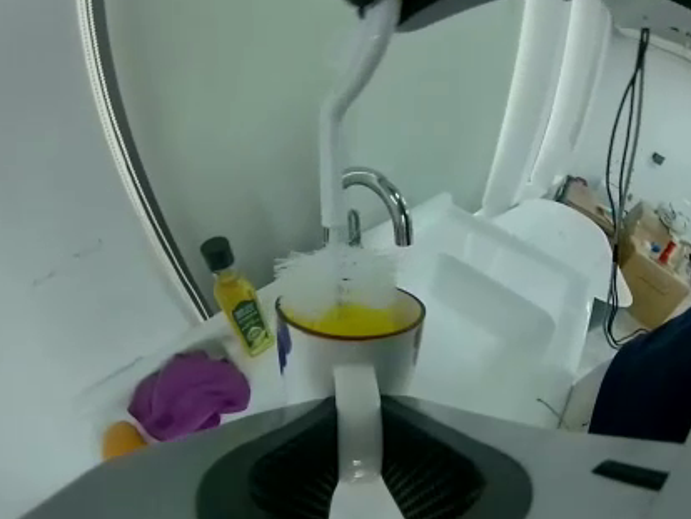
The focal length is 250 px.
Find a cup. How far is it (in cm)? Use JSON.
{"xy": [307, 351], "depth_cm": 11.0}
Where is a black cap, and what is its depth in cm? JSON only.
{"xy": [216, 251], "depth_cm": 26.1}
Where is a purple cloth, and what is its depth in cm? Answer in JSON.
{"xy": [186, 396], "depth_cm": 31.5}
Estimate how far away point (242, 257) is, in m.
0.557
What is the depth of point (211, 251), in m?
0.261
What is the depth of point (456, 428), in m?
0.074
